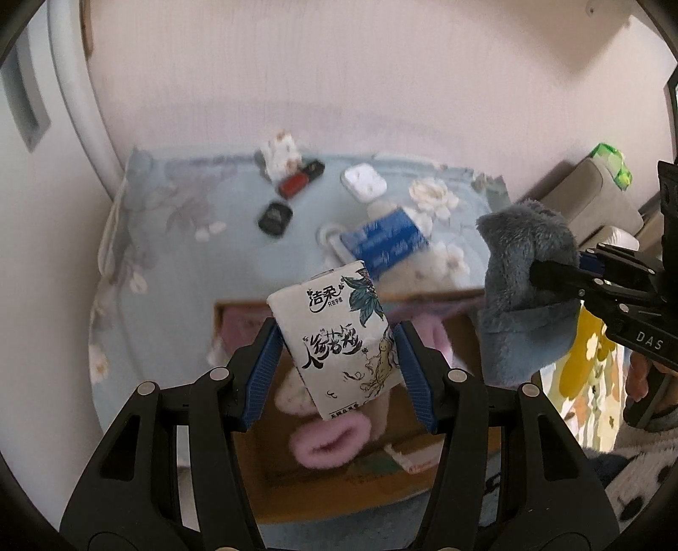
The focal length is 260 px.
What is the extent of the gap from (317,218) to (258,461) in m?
0.320

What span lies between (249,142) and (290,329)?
0.328 metres

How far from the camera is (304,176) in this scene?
36.6cm

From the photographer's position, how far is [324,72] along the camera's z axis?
0.828 ft

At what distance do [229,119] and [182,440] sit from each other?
0.400 m

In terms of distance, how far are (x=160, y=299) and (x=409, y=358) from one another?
0.297m

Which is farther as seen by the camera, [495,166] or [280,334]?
[495,166]

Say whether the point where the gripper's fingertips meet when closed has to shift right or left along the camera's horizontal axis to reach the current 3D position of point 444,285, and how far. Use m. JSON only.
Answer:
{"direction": "right", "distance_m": 0.165}

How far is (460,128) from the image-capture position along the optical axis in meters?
0.353

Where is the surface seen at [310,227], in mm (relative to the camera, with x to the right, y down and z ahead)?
(-37, -59, 359)

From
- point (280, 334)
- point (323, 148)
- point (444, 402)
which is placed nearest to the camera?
point (444, 402)

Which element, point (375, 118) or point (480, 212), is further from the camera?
point (480, 212)

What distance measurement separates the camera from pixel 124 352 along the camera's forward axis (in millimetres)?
223

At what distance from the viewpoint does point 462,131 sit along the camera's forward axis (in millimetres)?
358

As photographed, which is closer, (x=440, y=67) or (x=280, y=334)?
(x=280, y=334)

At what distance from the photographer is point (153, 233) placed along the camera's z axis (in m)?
0.294

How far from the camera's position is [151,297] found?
0.261 m

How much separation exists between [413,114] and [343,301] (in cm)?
34.4

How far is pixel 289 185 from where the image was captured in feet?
1.164

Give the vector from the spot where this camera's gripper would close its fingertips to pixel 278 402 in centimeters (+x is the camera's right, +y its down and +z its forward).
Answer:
(-6.1, 10.3, 11.1)

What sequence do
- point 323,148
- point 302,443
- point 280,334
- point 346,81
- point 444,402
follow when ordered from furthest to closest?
point 323,148 > point 346,81 > point 302,443 > point 280,334 > point 444,402

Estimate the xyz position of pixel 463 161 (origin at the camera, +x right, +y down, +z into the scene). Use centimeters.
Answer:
(24.2, -20.9, 42.8)

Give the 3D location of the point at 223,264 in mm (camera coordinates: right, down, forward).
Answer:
(-142, -7, 305)

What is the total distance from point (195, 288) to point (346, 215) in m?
0.234

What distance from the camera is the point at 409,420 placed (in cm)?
26.9

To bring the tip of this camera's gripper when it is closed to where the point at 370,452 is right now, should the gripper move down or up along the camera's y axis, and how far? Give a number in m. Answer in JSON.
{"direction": "down", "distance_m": 0.173}

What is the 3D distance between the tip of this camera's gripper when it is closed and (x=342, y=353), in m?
0.023
